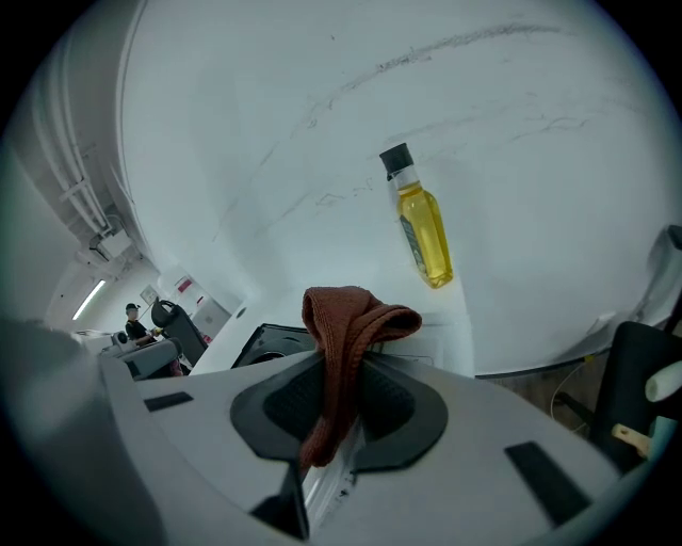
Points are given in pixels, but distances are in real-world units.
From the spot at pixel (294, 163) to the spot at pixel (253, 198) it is 15cm.
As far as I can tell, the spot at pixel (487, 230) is 20cm from the camera.
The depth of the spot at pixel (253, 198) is 33cm.
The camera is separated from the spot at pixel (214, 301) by 132cm.
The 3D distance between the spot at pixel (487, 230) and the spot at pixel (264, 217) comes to 45cm.
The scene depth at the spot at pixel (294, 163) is 25cm.
